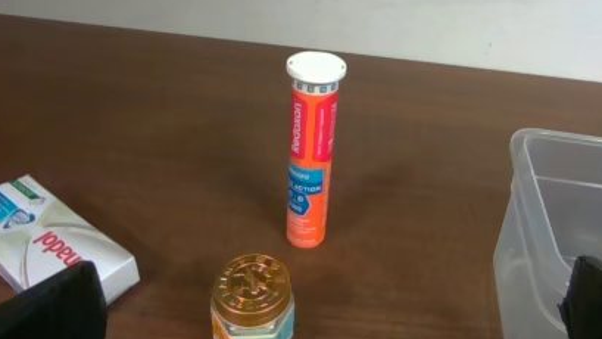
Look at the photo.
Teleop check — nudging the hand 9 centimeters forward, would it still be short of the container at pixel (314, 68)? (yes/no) Yes
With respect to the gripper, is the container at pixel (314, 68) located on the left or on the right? Left
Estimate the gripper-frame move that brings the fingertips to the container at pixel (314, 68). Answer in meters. Left by 0.015 meters / down by 0.025 meters / forward by 0.190 meters
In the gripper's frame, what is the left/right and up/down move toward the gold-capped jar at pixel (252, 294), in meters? Left by 0.043 meters / down by 0.112 meters
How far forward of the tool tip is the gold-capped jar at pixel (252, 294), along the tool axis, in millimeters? Approximately 103 millimeters
